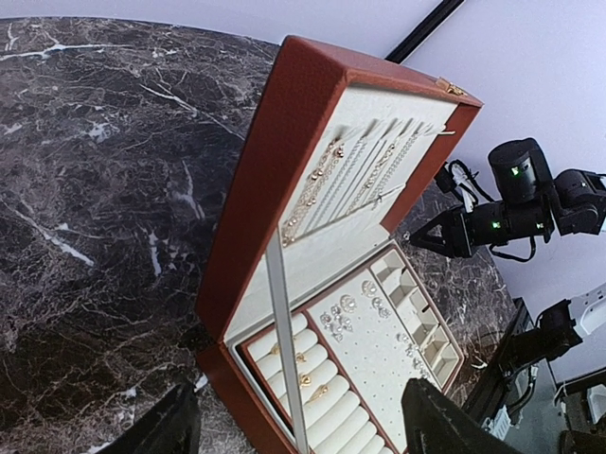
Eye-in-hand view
Prompt: Is the gripper's aim within 1.2 in of the box near 352,132?
[1] No [2] Yes
Response: 1

Prompt: Looking at this photo, which direction (right or left) should the gripper shift to line up with the jewelry near 333,151?
[1] right [2] left
Response: 1

